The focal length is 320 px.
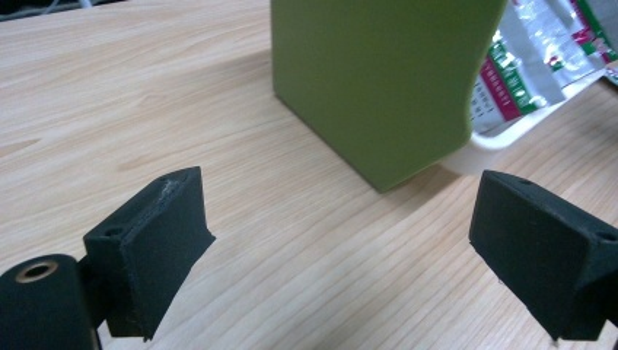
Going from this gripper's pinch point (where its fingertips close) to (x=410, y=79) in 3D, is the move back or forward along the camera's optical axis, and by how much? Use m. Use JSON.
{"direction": "forward", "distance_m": 0.021}

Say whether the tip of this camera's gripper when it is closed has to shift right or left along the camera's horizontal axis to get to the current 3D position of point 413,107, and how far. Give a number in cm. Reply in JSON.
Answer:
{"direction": "right", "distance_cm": 3.6}

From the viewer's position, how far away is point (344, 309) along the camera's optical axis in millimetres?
144

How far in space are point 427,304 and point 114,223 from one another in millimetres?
136

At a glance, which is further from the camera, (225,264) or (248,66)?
(248,66)

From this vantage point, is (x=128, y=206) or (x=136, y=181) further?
(x=136, y=181)

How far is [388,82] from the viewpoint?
0.476ft

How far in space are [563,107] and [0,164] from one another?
0.405m

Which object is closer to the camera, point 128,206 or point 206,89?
point 128,206

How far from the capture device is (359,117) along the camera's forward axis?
0.172 m

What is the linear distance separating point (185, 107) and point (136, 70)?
0.068 meters

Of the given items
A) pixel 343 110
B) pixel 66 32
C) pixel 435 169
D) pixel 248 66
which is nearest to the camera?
pixel 343 110

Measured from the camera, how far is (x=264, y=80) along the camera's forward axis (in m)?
0.258

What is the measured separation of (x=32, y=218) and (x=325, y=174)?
0.160 metres

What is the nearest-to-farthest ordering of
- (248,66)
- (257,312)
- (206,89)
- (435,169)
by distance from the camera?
(257,312) < (435,169) < (206,89) < (248,66)

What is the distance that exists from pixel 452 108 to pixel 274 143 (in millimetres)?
118

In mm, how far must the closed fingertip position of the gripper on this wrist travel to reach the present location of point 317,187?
76

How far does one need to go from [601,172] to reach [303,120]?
0.673 ft

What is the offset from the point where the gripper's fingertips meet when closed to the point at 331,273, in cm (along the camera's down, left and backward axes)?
(4.1, -0.1, -4.1)

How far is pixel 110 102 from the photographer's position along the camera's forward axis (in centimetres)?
22.9

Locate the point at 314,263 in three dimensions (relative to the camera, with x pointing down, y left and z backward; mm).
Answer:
(44, -2, -158)

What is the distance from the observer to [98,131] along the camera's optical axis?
0.209 m

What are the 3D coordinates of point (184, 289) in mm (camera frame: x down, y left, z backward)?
(53, 58, -145)

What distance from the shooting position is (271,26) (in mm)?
204

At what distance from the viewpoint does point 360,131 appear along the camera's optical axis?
17.6 centimetres

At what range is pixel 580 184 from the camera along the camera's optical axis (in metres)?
0.204

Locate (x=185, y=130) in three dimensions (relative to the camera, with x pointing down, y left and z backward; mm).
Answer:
(-30, 84, -215)
